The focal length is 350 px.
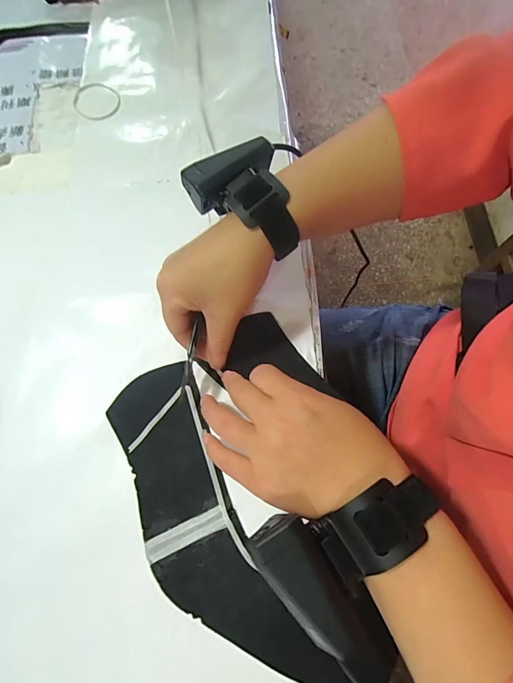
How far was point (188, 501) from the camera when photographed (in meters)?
0.27

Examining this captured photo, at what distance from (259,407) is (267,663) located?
0.17m

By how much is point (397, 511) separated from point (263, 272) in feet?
0.56

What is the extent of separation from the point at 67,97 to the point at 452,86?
1.375ft

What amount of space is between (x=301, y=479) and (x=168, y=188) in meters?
0.32

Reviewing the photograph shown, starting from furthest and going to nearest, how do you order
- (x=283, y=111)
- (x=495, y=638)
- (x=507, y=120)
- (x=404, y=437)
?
1. (x=283, y=111)
2. (x=404, y=437)
3. (x=507, y=120)
4. (x=495, y=638)

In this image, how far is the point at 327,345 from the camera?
1.419 feet

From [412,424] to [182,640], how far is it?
26.1 centimetres

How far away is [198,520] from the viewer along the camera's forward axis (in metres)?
0.26

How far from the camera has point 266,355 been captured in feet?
1.00

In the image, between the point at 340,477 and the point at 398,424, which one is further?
the point at 398,424

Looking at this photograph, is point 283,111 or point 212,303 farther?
point 283,111

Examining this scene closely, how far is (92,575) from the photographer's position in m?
0.25

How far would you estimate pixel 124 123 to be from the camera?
41.0 cm

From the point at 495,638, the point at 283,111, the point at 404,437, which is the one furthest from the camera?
the point at 283,111

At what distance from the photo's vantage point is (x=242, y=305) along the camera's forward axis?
26.3 cm

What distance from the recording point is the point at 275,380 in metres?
0.24

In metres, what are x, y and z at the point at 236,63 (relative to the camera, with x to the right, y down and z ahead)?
(-0.024, -0.341, 0.433)

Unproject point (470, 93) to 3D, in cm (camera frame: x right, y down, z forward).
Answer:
(13.5, -15.6, 22.1)

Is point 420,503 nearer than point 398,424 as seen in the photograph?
Yes

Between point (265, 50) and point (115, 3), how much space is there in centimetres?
22.5

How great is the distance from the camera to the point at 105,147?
0.40m

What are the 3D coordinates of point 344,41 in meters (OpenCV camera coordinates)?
(0.301, -1.022, 1.202)
